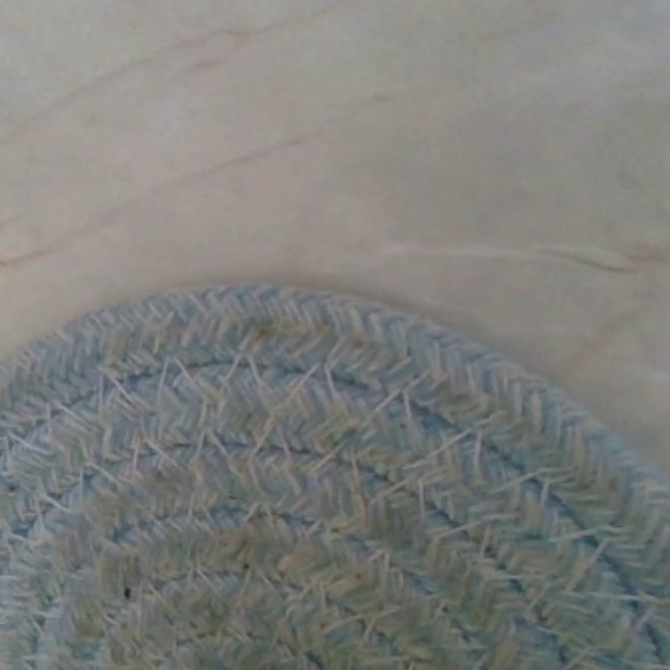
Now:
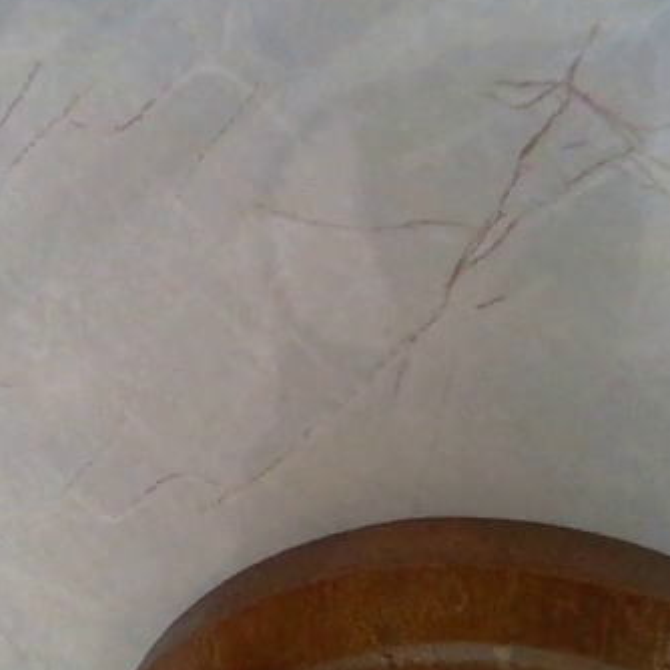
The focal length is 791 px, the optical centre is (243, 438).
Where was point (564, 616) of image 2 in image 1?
moved
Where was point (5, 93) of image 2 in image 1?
out of view
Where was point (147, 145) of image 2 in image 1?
out of view
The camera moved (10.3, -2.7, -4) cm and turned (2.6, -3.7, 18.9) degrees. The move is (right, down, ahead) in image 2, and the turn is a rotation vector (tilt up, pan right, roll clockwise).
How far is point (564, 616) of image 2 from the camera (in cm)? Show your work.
In image 1: it moved, so can't triangulate
Depth by eye ≈ 7.9 cm
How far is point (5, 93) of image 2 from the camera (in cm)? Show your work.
In image 1: out of view, so can't triangulate
Depth by eye ≈ 8.8 cm
